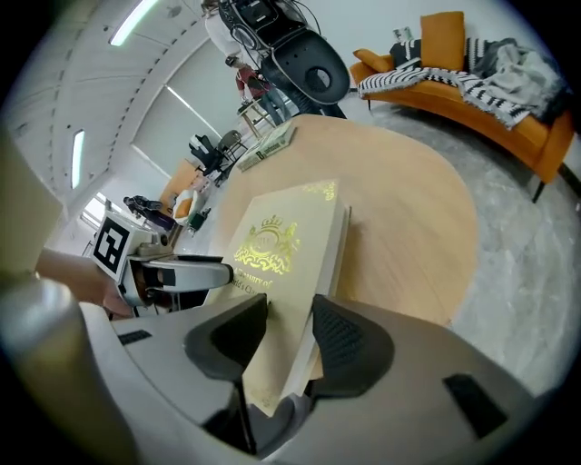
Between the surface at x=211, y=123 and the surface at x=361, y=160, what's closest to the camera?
surface at x=361, y=160
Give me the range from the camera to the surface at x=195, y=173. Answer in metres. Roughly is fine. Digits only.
2.7
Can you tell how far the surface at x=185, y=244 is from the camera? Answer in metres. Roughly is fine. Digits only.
2.2
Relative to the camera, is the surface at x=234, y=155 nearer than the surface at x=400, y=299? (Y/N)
N.
